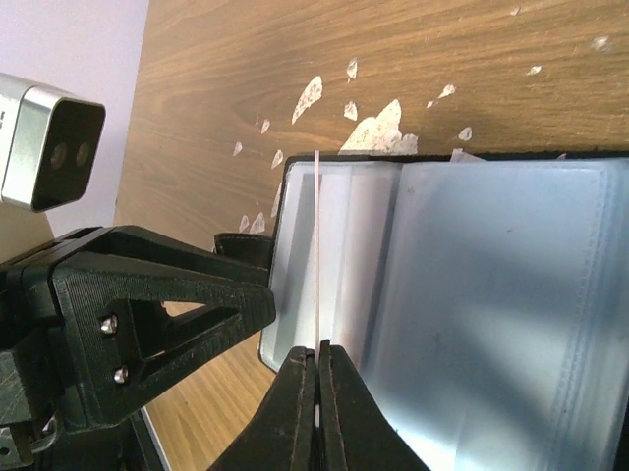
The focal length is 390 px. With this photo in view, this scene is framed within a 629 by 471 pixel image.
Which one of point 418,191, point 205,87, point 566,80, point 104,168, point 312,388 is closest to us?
point 312,388

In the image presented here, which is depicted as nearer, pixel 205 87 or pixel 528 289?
pixel 528 289

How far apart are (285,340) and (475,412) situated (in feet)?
0.30

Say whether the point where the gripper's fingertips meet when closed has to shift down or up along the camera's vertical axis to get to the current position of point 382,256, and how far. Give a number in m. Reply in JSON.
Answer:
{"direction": "up", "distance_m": 0.026}

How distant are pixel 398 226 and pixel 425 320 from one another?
0.104ft

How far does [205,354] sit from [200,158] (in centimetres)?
18.3

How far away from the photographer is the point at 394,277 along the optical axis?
0.417ft

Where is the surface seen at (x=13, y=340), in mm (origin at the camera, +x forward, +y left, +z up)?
(127, 101, -35)

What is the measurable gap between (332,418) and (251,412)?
0.528 feet

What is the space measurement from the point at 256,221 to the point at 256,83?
8.7 cm

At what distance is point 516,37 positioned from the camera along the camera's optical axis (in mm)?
112

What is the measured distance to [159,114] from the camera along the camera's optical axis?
39.9 centimetres

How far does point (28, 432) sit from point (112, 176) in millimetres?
492

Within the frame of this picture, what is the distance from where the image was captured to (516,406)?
91 millimetres

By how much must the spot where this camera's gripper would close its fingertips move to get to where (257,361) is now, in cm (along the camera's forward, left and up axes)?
(10.9, 3.2, -3.4)

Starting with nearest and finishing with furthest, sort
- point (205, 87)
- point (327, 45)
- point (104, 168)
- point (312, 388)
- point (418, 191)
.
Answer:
point (312, 388), point (418, 191), point (327, 45), point (205, 87), point (104, 168)

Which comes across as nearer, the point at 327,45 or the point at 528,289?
the point at 528,289

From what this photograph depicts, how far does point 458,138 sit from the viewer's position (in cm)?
12.4

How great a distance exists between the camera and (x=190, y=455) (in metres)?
0.26

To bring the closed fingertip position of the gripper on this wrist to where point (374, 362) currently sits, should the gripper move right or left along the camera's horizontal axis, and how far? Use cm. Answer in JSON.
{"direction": "right", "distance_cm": 1.9}

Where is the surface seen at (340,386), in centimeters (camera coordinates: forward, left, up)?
(7.1, -0.5, -2.7)

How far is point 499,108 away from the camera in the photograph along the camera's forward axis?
11.4 cm

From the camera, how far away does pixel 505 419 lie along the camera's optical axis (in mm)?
93

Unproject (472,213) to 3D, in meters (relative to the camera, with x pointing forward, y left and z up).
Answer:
(0.106, -0.043, 0.007)

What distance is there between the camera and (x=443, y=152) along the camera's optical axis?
12.7cm

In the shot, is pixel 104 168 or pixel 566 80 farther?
pixel 104 168

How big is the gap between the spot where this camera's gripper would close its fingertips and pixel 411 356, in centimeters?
3.6
